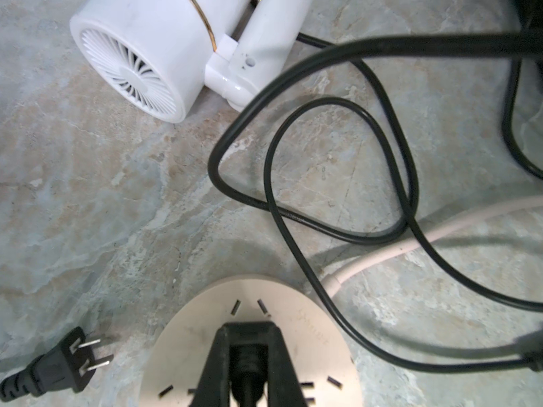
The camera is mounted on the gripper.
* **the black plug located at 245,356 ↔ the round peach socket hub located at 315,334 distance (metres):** 0.055
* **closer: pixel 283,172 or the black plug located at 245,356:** black plug located at 245,356
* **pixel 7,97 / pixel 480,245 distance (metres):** 0.332
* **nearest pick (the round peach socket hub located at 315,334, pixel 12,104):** round peach socket hub located at 315,334
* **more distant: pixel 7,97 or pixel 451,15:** pixel 451,15
